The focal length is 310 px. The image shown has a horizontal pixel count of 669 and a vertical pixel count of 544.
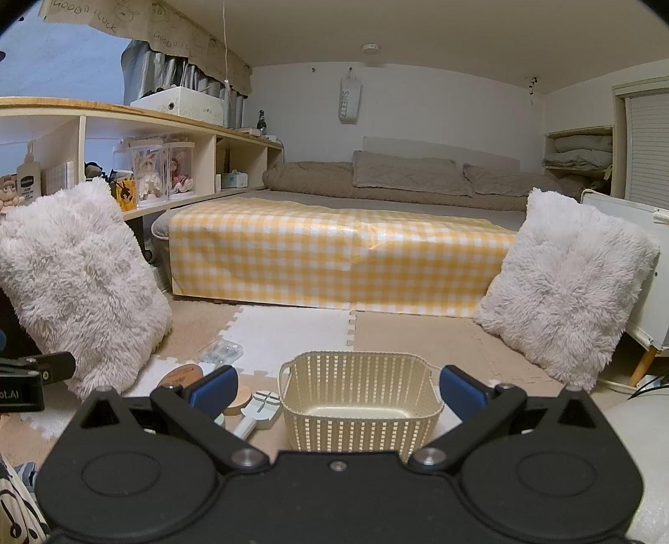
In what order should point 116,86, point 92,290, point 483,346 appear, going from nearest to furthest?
point 92,290
point 483,346
point 116,86

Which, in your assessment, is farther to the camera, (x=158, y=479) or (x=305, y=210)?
(x=305, y=210)

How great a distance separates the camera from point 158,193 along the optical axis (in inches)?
34.48

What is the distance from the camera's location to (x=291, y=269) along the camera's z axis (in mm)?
759

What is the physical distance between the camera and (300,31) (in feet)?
4.300

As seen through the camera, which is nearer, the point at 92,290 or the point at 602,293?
the point at 92,290

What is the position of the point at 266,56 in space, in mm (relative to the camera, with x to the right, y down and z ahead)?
(-513, -1592, 1632)

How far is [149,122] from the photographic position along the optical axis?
662 millimetres

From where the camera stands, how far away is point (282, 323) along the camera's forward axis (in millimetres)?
719

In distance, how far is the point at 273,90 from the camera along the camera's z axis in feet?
6.134

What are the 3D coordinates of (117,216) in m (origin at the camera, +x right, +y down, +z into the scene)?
(-0.451, -0.147, 0.494)

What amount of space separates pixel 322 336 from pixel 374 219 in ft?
1.101

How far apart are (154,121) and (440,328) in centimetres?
96.8

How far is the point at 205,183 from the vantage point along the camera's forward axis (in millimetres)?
1108

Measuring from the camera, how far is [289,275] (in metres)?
0.767

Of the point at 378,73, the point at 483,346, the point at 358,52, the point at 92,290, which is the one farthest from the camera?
the point at 378,73

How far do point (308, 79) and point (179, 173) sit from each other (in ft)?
4.502

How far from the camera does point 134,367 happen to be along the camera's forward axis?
44.4 cm

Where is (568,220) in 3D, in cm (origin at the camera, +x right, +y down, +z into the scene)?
(47.7, -14.7, 51.6)

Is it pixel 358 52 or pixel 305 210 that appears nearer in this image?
pixel 305 210

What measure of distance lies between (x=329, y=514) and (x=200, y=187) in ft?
4.212

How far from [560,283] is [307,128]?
195.3cm

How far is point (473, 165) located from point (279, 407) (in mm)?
2152
